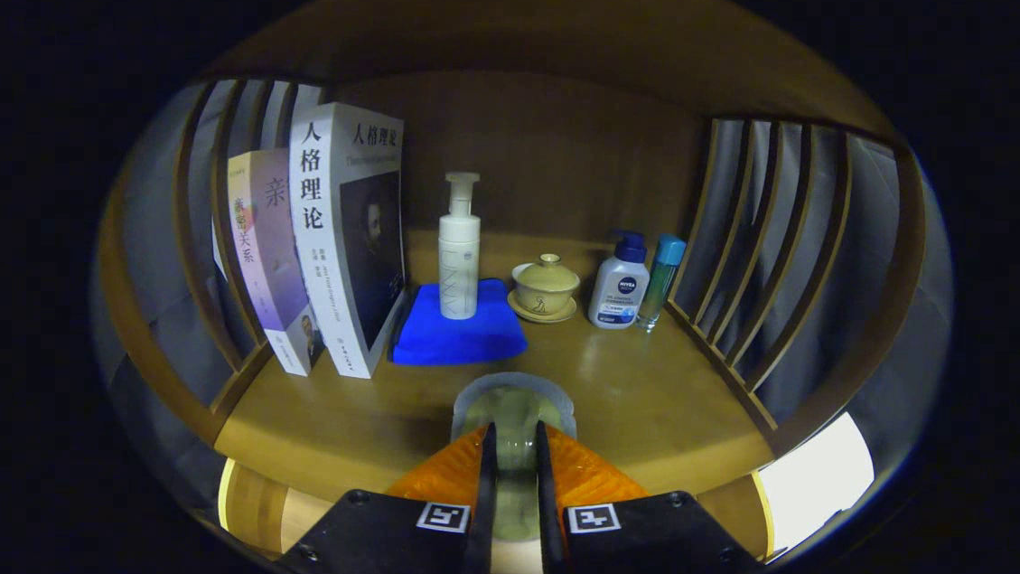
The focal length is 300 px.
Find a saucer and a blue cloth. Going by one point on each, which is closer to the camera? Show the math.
Saucer: at (567, 310), depth ≈ 37.1 cm
Blue cloth: at (439, 342), depth ≈ 28.2 cm
Depths: 28.2 < 37.1
Closer to the camera: blue cloth
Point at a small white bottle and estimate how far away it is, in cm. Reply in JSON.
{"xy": [623, 277], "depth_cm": 32.5}
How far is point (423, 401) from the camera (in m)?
0.238
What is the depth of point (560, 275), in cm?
34.3
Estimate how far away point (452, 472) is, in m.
0.095
